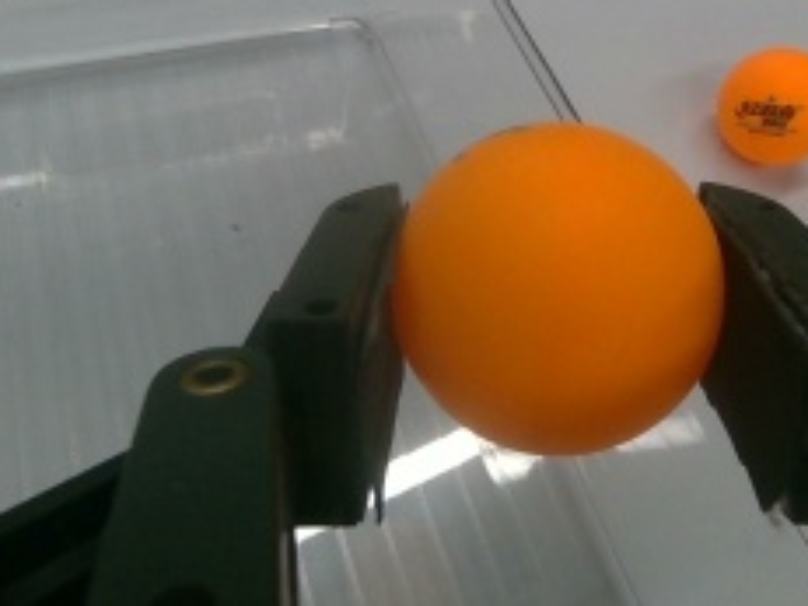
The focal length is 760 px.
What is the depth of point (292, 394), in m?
0.076
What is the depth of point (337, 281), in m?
0.079
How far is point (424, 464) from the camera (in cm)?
19.2
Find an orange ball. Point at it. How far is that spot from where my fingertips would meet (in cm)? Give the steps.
Where the fingertips would meet: at (541, 250), depth: about 11.4 cm
Orange ball: at (778, 96), depth: about 24.6 cm
Forward = object depth - fingertip depth = 24.6 - 11.4 = 13.2 cm
Right of the fingertips: about 8.8 cm
Down from the fingertips: about -4.1 cm
Total distance = sqrt(forward^2 + right^2 + down^2) = sqrt(13.2^2 + 8.8^2 + (-4.1)^2) = 16.4 cm
